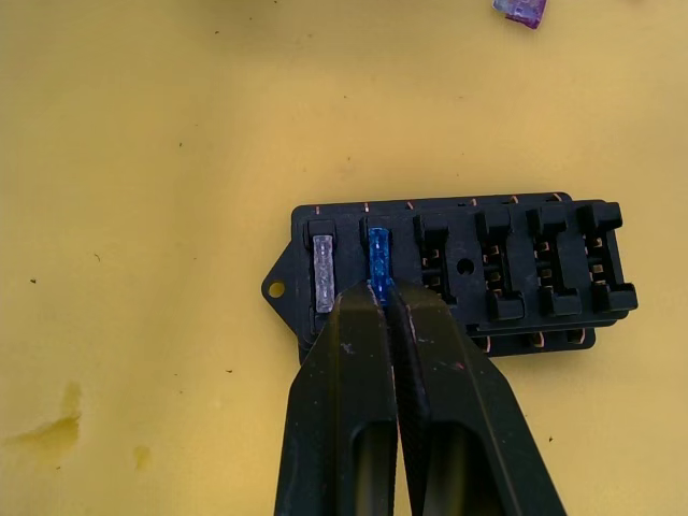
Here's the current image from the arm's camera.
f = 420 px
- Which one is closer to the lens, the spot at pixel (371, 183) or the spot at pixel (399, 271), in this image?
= spot at pixel (399, 271)
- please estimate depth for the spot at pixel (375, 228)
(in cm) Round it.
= 11
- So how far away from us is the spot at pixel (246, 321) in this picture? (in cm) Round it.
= 13
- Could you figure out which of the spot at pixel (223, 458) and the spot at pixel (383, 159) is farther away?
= spot at pixel (383, 159)
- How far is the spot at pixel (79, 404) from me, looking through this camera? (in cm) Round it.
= 12
